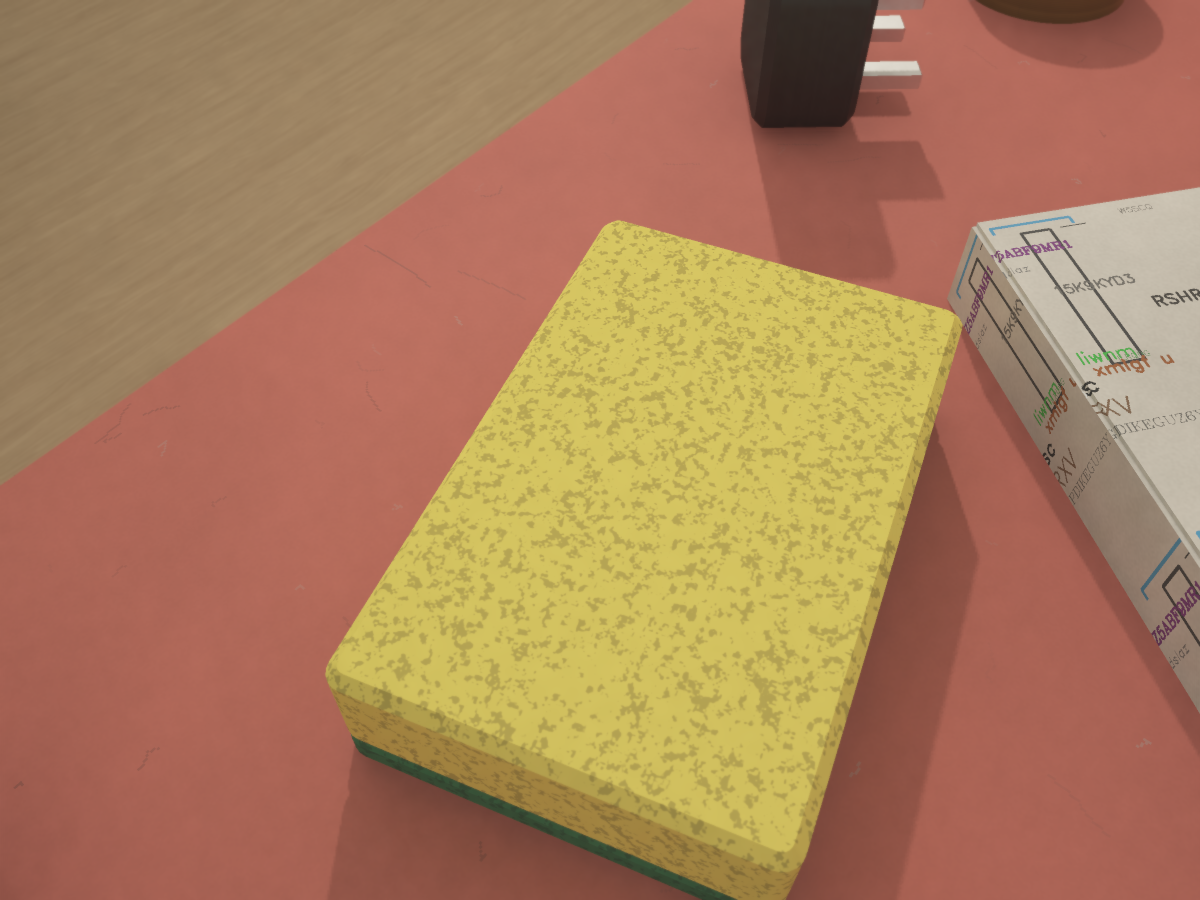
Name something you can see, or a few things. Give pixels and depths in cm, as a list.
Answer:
- sponge [659,563]: 17.3 cm

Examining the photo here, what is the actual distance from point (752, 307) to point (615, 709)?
0.087m

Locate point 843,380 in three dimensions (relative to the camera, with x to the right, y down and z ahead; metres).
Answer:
(0.044, -0.013, 0.197)

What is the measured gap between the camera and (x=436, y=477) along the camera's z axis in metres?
0.218

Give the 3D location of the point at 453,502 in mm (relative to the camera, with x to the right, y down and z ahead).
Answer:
(-24, 9, 180)

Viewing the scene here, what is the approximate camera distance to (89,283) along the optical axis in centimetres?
156.1

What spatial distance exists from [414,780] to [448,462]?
0.066m

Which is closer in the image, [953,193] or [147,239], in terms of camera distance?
[953,193]

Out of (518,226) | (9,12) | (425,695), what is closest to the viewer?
(425,695)

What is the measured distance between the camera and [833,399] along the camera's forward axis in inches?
7.64

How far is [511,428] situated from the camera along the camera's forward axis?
19.0 cm

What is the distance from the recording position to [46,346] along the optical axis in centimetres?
148.4

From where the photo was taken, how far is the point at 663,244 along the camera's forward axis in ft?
0.720

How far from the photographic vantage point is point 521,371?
0.650 ft

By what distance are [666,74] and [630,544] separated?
0.582ft

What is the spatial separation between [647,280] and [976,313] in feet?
0.252

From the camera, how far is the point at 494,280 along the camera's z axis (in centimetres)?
25.3

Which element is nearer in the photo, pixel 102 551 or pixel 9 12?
pixel 102 551
